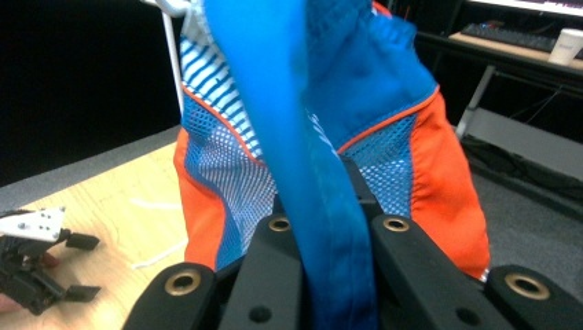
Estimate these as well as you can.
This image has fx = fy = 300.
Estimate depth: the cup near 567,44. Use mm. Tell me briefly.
The camera is separated from the cup near 567,44 by 898 mm.
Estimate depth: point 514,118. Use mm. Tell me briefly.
The camera is separated from point 514,118 by 1499 mm.
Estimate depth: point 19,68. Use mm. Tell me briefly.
The camera is separated from point 19,68 by 1194 mm.
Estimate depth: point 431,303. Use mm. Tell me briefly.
The camera is separated from point 431,303 by 50 mm.
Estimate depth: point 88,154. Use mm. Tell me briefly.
The camera is separated from point 88,154 by 1555 mm.
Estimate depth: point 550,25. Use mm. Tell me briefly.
The camera is separated from point 550,25 by 1175 mm.
